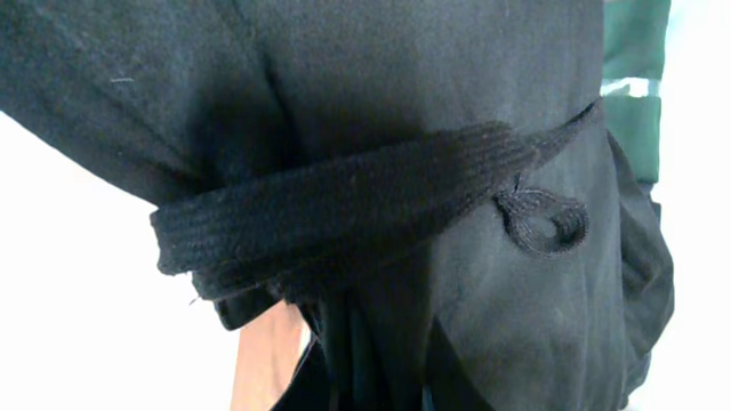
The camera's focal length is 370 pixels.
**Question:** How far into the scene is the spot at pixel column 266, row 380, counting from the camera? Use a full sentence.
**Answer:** The distance between the lens and the spot at pixel column 266, row 380 is 19.4 inches.

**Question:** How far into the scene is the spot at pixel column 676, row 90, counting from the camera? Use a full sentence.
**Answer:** The distance between the lens and the spot at pixel column 676, row 90 is 12.6 inches.

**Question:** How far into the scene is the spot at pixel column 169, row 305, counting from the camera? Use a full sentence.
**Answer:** The distance between the lens and the spot at pixel column 169, row 305 is 18.2 inches.

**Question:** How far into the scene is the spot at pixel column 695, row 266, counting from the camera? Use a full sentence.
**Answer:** The distance between the lens and the spot at pixel column 695, row 266 is 11.7 inches.

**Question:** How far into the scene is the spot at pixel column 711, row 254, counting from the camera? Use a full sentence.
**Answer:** The distance between the lens and the spot at pixel column 711, row 254 is 11.6 inches.

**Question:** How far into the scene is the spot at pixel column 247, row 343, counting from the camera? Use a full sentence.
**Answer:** The distance between the lens and the spot at pixel column 247, row 343 is 20.4 inches.

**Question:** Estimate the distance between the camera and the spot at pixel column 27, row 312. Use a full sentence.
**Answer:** The distance from the camera to the spot at pixel column 27, row 312 comes out to 13.5 inches.

